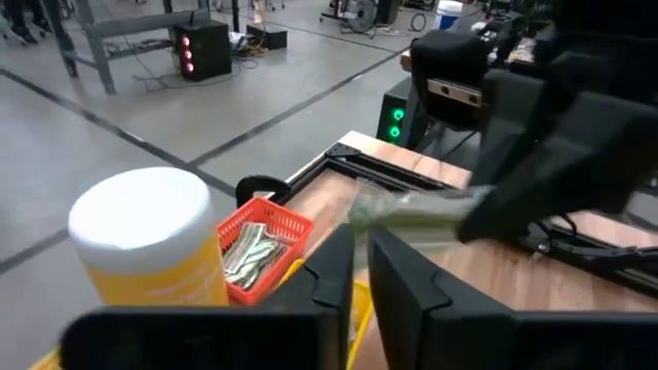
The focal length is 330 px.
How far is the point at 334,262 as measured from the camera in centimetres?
7.8

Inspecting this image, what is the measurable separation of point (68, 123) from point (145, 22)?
123.9 centimetres

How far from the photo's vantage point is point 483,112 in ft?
0.555

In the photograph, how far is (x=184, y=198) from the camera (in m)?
0.277

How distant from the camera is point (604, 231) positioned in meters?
0.587

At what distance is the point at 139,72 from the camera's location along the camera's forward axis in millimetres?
3442

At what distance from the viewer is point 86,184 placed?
76.10 inches

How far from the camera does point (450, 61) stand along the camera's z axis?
0.627 ft

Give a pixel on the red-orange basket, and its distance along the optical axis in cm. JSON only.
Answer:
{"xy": [261, 242], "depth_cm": 48.2}

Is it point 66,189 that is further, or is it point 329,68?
point 329,68

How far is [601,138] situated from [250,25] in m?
4.936

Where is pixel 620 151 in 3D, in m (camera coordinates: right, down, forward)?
(0.112, -0.014, 0.127)

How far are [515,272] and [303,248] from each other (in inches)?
13.16

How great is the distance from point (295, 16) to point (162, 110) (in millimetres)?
3745

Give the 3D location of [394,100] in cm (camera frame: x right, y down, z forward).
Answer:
(40.2, -55.7, 211.5)

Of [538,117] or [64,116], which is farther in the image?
[64,116]

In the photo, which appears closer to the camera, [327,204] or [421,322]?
[421,322]

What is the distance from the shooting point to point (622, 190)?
0.137 meters
